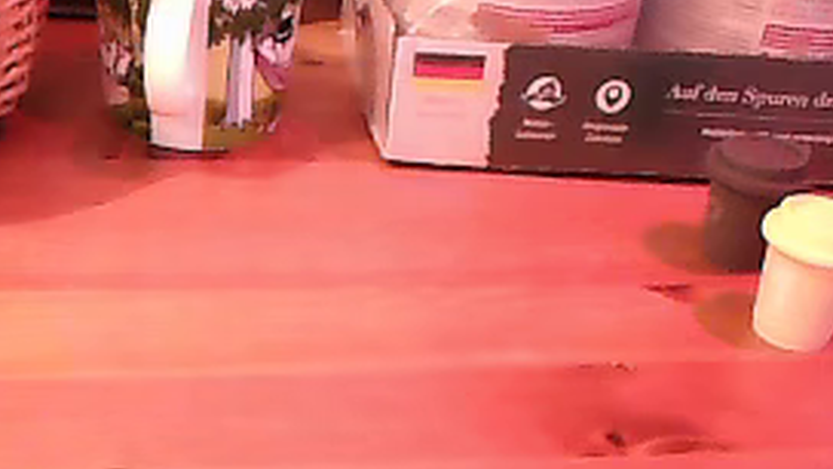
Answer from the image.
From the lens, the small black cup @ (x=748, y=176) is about 464 millimeters away.
